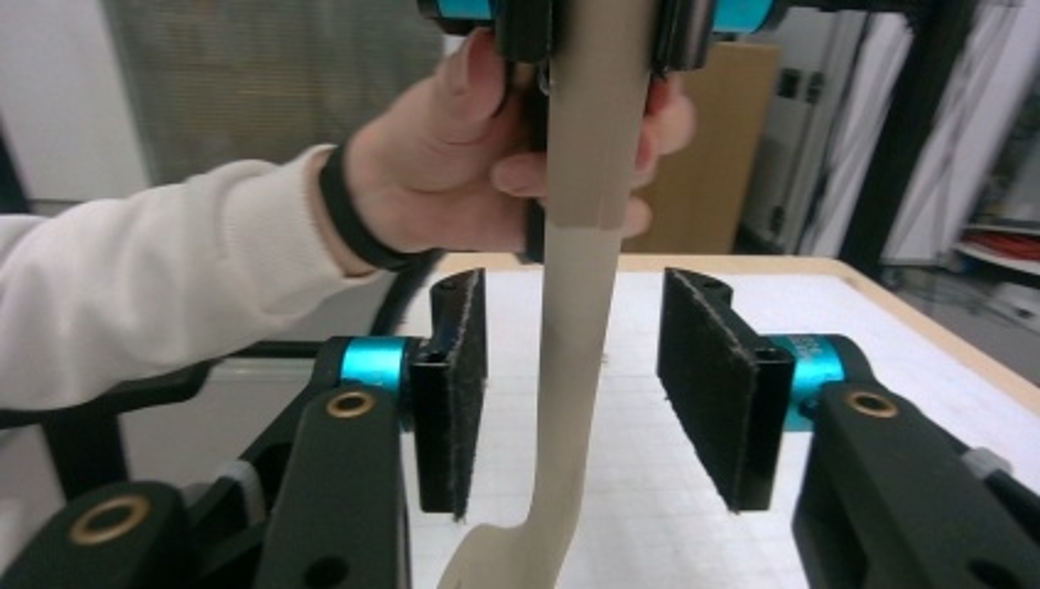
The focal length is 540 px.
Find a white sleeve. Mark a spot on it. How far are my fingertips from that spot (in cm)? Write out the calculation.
Where the fingertips would meet: at (561, 325), depth ≈ 11.2 cm
White sleeve: at (153, 278), depth ≈ 25.2 cm
Forward = object depth - fingertip depth = 25.2 - 11.2 = 14.0 cm
Right of the fingertips ≈ -18.3 cm
Down from the fingertips ≈ -1.4 cm
Total distance = √(forward² + right² + down²) = √(14.0² + (-18.3)² + (-1.4)²) = 23.1 cm
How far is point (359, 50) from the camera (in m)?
2.375
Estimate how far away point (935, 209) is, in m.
2.129
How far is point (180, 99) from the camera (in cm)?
245.9
